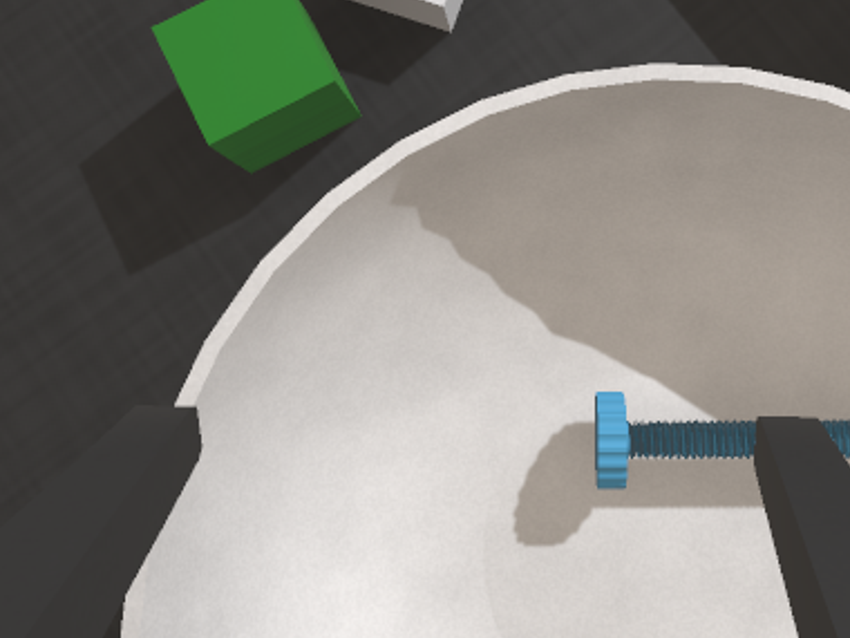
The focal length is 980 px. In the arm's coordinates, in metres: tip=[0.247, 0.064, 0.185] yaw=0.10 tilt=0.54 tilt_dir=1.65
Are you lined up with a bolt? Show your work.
Bolt: pixel (681, 439)
Where the gripper would land: (512, 403)
Offset right in the image ≈ 0.035 m
Offset up in the image ≈ -0.006 m
Image right, in the arm's axes = (cos(yaw), sin(yaw)) = (cos(0.10), sin(0.10)) = (0.995, 0.100)
Image up, in the arm's axes = (-sin(yaw), cos(yaw)) = (-0.100, 0.995)
Move = offset right · image right + offset up · image up = 0.035 · (0.995, 0.100) + (-0.006) · (-0.100, 0.995) = (0.035, -0.002) m
Goal = tip + move = (0.247, 0.064) + (0.035, -0.002) = (0.282, 0.062) m
Distance to move = √(0.035² + (-0.002)²) = 0.035 m
Lined up (within 0.02 m)? 0.035 ≥ 0.02, so no
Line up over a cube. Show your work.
Cube: pixel (256, 72)
Where the gripper would land: (512, 403)
Offset right in the image ≈ -0.054 m
Offset up in the image ≈ 0.066 m
Image right, in the arm's axes = (cos(yaw), sin(yaw)) = (cos(0.10), sin(0.10)) = (0.995, 0.100)
Image up, in the arm's axes = (-sin(yaw), cos(yaw)) = (-0.100, 0.995)
Move = offset right · image right + offset up · image up = -0.054 · (0.995, 0.100) + 0.066 · (-0.100, 0.995) = (-0.060, 0.060) m
Goal = tip + move = (0.247, 0.064) + (-0.060, 0.060) = (0.187, 0.124) m
Distance to move = √((-0.060)² + 0.060²) = 0.085 m
Lined up already (within 0.02 m)? 0.085 ≥ 0.02, so no
